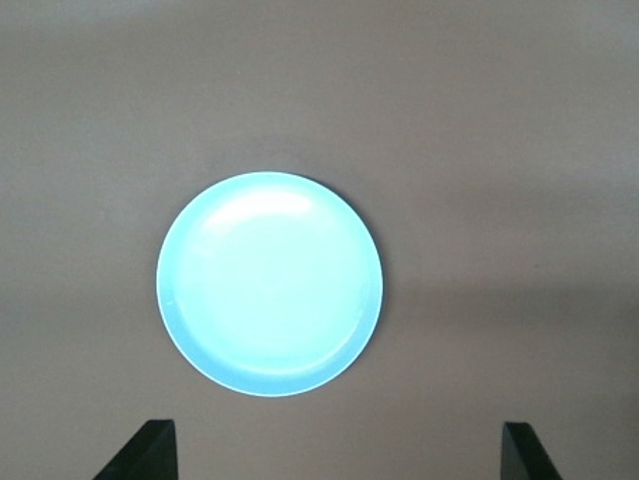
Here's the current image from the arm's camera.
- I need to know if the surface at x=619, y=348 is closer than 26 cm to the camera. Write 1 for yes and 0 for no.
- 0
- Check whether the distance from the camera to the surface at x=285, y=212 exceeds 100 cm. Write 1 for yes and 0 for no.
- 0
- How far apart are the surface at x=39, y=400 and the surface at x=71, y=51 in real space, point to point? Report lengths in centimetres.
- 30.0 cm
